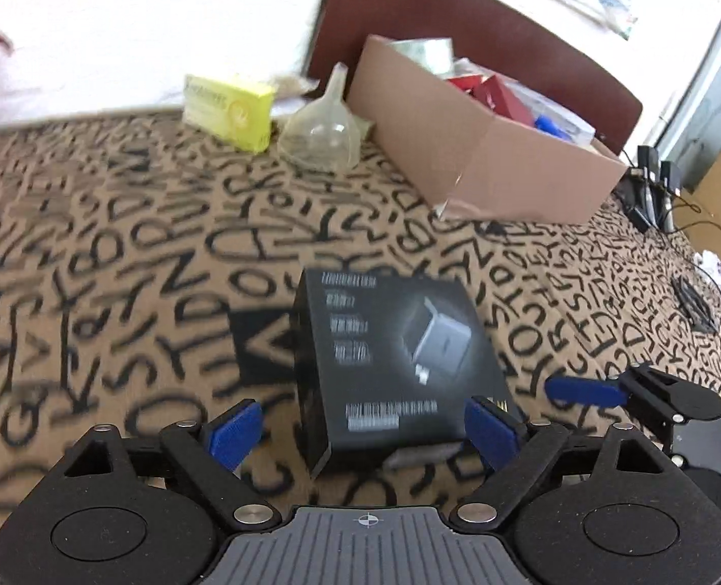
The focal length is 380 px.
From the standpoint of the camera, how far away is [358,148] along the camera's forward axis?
0.38m

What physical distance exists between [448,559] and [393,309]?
0.501 feet

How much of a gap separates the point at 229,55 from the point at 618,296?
57.0cm

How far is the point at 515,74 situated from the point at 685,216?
1273 mm

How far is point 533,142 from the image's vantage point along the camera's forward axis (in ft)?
1.03

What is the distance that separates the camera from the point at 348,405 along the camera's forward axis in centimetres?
15.0

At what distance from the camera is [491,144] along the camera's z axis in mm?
300

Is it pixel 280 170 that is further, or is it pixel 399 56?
pixel 399 56

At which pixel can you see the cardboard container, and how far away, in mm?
(477, 135), 298 mm

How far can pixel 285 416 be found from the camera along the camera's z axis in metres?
0.18

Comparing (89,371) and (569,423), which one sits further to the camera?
(569,423)

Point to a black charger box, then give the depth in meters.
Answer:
(391, 359), 0.173 meters

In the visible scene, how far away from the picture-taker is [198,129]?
360mm

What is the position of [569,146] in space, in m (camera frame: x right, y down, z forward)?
(0.216, -0.156, 0.334)

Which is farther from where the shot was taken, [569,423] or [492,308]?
[492,308]

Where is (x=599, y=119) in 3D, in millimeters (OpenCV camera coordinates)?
(556, -416, 697)

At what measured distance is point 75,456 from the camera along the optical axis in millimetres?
68

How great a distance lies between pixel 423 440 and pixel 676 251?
2.953 feet

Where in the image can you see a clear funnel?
(322, 130)

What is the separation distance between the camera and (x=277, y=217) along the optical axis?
0.944 ft

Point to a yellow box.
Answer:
(230, 112)
